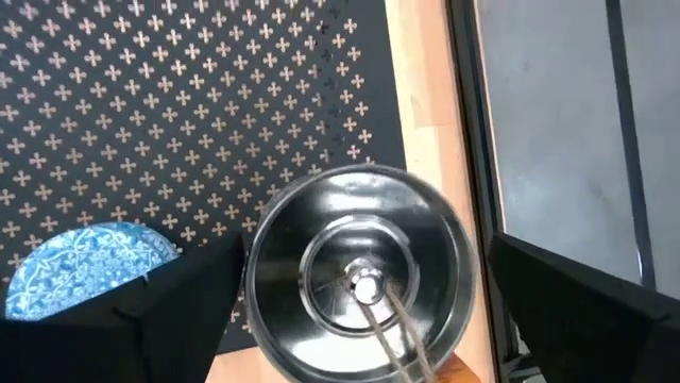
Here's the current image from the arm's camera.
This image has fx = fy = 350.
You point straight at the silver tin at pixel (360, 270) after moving 0.004 metres left and 0.004 metres down.
